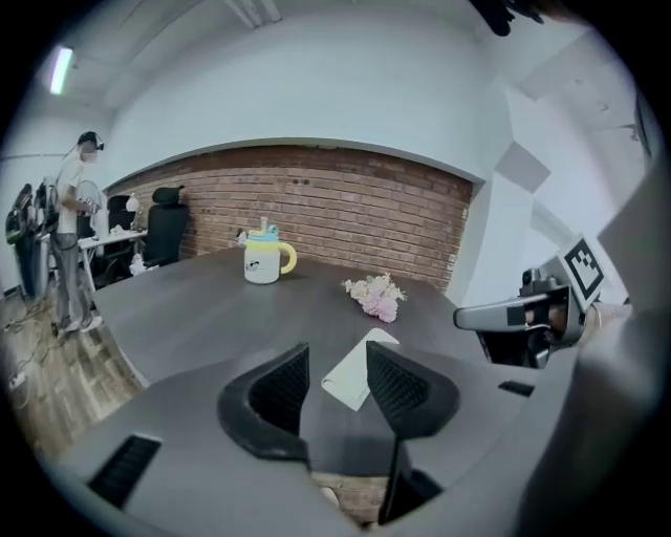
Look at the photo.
Prompt: Going by depth from the camera, is the yellow handle @ column 291, row 257 the nearer one relative to the brick wall @ column 346, row 211?
[A] Yes [B] No
Response: [A] Yes

Prompt: Which is further into the scene, the surface at column 339, row 218 or the surface at column 436, row 307?
[A] the surface at column 339, row 218 [B] the surface at column 436, row 307
Response: [A] the surface at column 339, row 218

Prompt: Quick one: depth of the surface at column 273, row 145?
[A] 42.3 cm [B] 82.0 cm
Response: [B] 82.0 cm

Prompt: Let me check the distance from the surface at column 273, row 145 to the brick wall @ column 346, row 211.
[A] 122.6 cm [B] 64.6 cm [C] 34.1 cm
Response: [B] 64.6 cm

